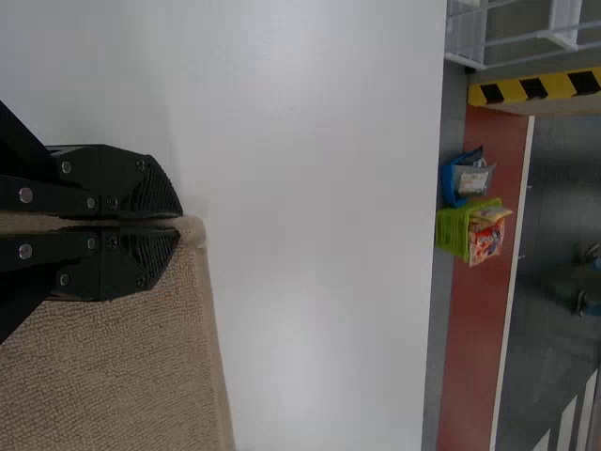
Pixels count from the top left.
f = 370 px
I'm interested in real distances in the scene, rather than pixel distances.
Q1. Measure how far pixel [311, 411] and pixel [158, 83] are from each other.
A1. 0.27m

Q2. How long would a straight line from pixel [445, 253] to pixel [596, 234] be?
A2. 3.25m

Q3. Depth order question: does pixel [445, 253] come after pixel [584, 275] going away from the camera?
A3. Nope

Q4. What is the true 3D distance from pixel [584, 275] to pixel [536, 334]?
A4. 1.34m

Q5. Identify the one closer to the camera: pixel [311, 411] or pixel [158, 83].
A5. Pixel [158, 83]

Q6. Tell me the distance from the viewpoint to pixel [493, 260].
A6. 2.41m

